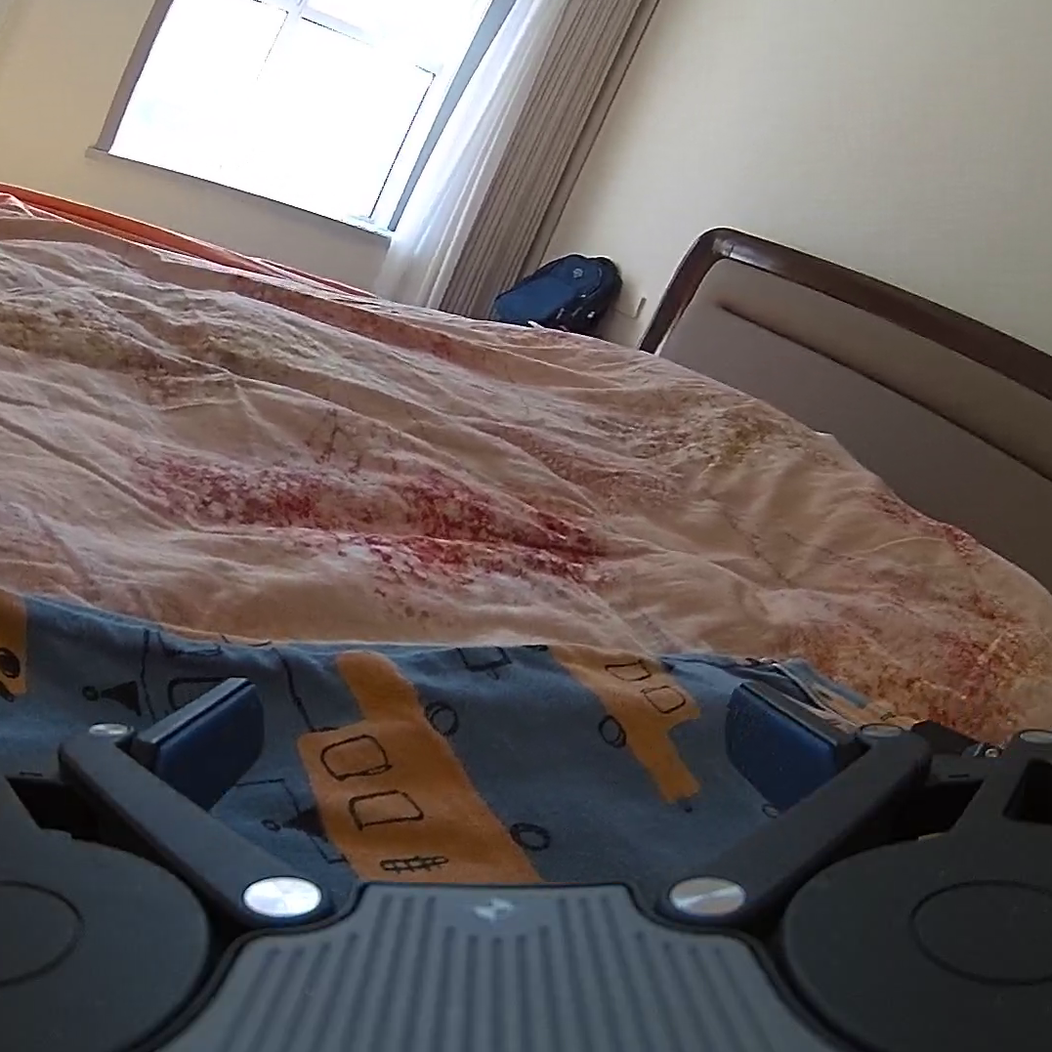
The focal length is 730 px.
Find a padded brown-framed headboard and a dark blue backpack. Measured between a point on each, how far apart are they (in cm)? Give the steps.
Padded brown-framed headboard: pixel (1011, 428), depth ≈ 123.6 cm
Dark blue backpack: pixel (566, 295), depth ≈ 254.0 cm
Offset in the image plane ≈ 102.6 cm
Depth offset = 254.0 - 123.6 = 130.4 cm
Straight-line distance = √(offset in the image plane² + depth offset²) = √(102.6² + 130.4²) = 165.9 cm
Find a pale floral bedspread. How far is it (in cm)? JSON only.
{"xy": [1, 393], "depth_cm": 24.4}
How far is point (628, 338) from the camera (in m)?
2.499
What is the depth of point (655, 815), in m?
0.189
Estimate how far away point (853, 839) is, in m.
0.067
